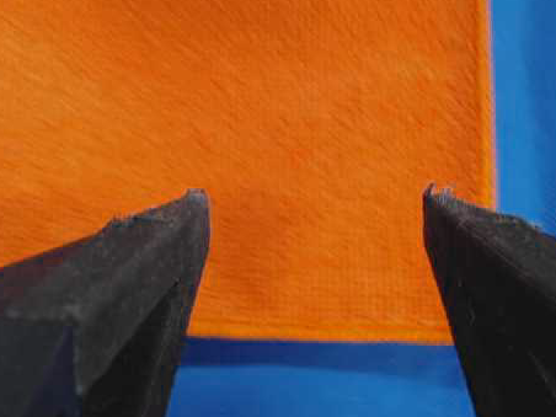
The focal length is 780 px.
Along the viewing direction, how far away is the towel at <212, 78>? Estimated at 8.7 inches.
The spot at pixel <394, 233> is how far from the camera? Maybe 8.4 inches.
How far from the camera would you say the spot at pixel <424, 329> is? I'd estimate 8.2 inches.
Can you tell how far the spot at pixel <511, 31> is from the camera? The camera is 8.9 inches from the spot at pixel <511, 31>.
